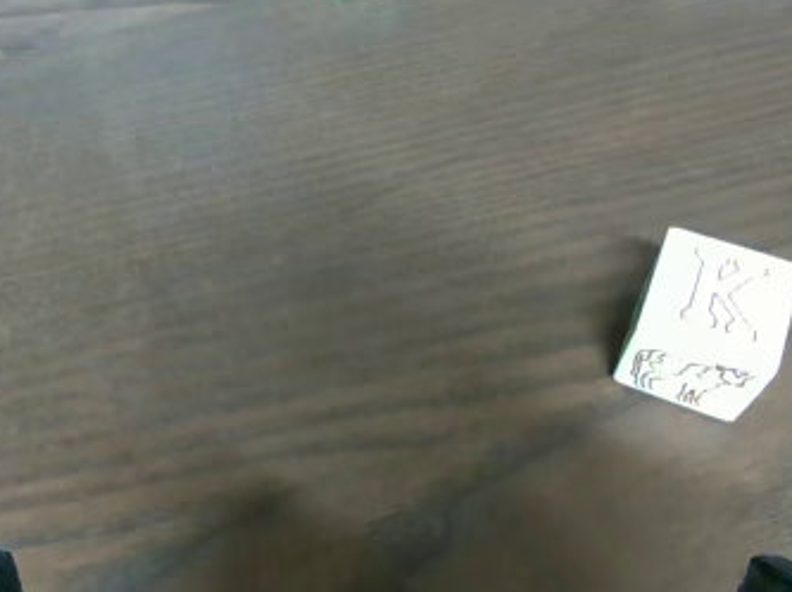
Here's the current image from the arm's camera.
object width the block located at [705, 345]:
3.2 cm
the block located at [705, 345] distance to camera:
16.8 cm
